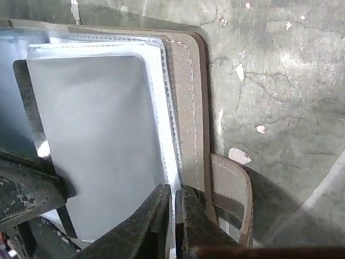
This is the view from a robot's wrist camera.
Which is farther from the spot the photo was taken from, the cover at pixel <191, 108> or the silvery credit card at pixel <103, 128>? The silvery credit card is the farther one.
Tell me the distance between the camera and pixel <329, 209>. Maybe 10.8 centimeters.
Which is closer to where the photo was taken from, pixel <165, 31> or pixel <3, 167>? The closer one is pixel <165, 31>.
Estimate the camera's range to pixel <87, 141>. I'd estimate 16.1 centimeters.
At what distance from the camera does pixel <32, 226> appear? Estimated at 34.2 centimeters.
what's the real distance the cover at pixel <191, 108> to the silvery credit card at pixel <103, 128> approx 4.3 centimeters
Need depth of pixel <49, 86> from the camera. It's 16.6 centimeters away.
From this vantage point, how far off is pixel <227, 236>? Close to 9.3 centimeters.
